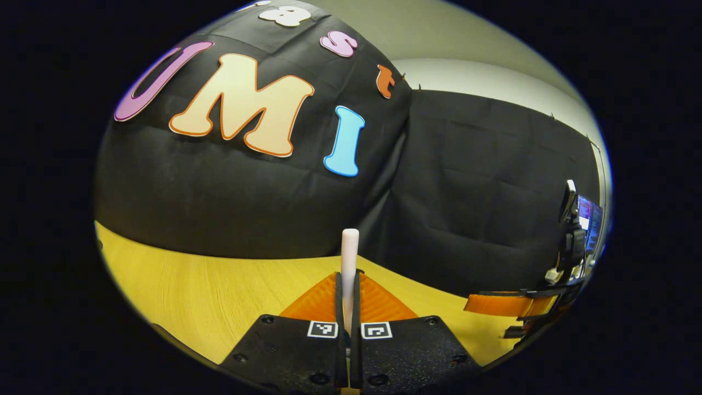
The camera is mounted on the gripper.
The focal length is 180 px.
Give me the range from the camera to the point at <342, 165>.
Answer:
637 mm
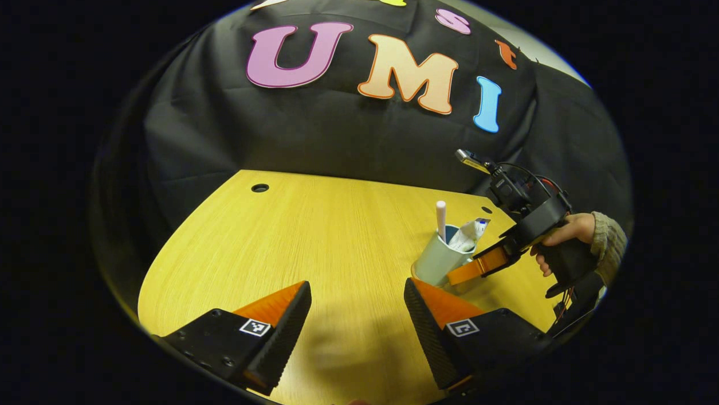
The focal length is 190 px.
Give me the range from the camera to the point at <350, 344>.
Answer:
172 mm
